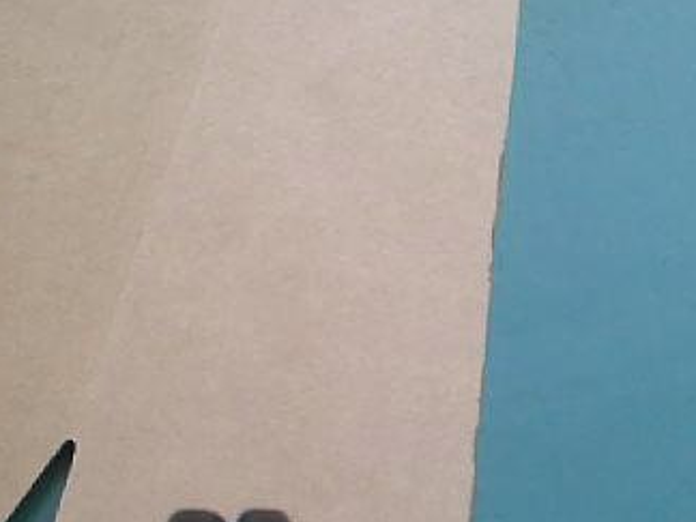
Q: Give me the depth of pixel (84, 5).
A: 35.3 cm.
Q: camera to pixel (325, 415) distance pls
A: Pixel (325, 415) sits about 27.0 cm away.
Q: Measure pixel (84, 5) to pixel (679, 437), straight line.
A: It's about 22.7 cm.
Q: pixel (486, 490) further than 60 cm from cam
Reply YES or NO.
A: NO
